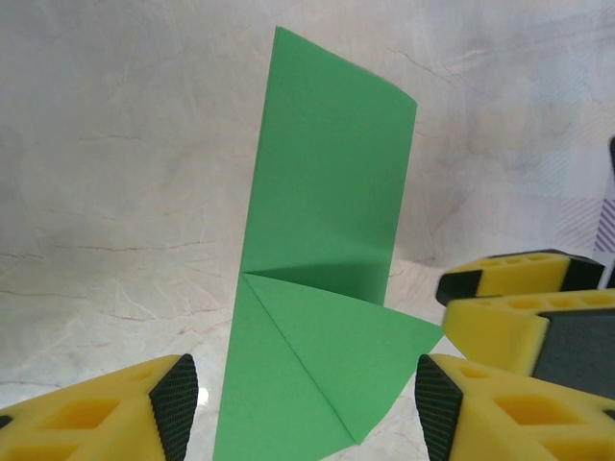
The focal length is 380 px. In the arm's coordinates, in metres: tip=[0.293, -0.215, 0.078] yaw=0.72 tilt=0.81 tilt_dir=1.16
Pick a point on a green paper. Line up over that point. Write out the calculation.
Green paper: at (338, 125)
Spot straight below the gripper: (188, 313)
Error right in the picture ≈ 0.076 m
Error up in the picture ≈ 0.073 m
Picture right, in the arm's axes = (cos(yaw), sin(yaw)) = (cos(0.72), sin(0.72)) = (0.752, 0.659)
Picture up, in the arm's axes = (-sin(yaw), cos(yaw)) = (-0.659, 0.752)
Move = error right × picture right + error up × picture up = 0.076 × (0.752, 0.659) + 0.073 × (-0.659, 0.752) = (0.009, 0.105) m
Goal = tip + move = (0.293, -0.215) + (0.009, 0.105) = (0.302, -0.110) m
Length of the move = √(0.009² + 0.105²) = 0.105 m
Lined up before moving (within 0.02 m)? 0.105 ≥ 0.02, so no
